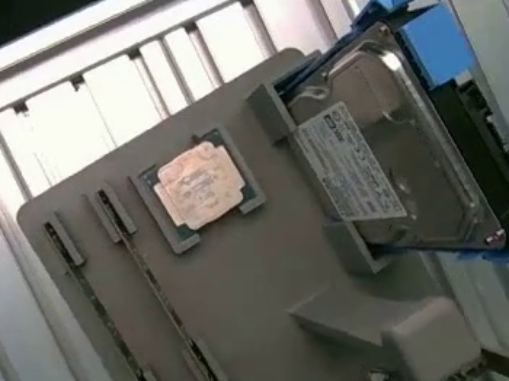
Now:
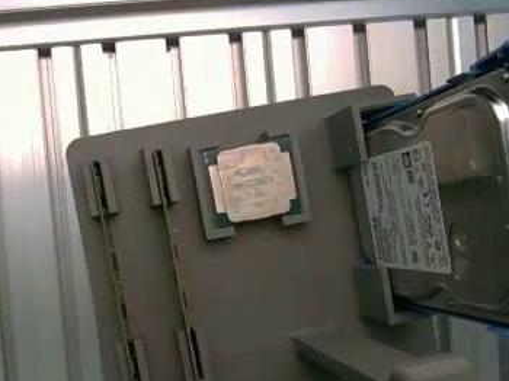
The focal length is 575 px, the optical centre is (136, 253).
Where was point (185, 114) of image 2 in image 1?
[114, 143]
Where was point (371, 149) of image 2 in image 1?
[296, 117]
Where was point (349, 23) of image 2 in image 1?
[236, 1]
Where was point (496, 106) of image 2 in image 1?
[385, 58]
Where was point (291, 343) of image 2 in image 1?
[292, 320]
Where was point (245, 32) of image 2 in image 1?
[141, 46]
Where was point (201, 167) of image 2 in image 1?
[147, 190]
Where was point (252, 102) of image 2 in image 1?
[172, 109]
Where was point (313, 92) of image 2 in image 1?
[225, 78]
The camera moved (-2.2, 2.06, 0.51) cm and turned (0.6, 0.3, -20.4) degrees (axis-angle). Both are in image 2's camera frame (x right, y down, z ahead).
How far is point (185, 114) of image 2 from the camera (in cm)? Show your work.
Match in image 1: (114, 143)
Lens distortion: small
With the camera's turn undone = (114, 143) rotated by (-0.6, -0.3, 20.4) degrees = (150, 148)
Parallax in x = 150 − 185 = -35 px
Pixels from centre = 150 − 136 = 14 px
Depth = (focal length × move right − pixels from centre × move ahead) ÷ parallax = (575 × (-2.2) − 14 × 0.51) ÷ (-35) = (-1265 − 7.14) ÷ (-35) = -1272.14 ÷ (-35) = 36.3 cm
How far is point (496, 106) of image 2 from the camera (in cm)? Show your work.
Match in image 1: (385, 58)
Lens distortion: too large to triangulate
Depth by eye ≈ 21.4 cm
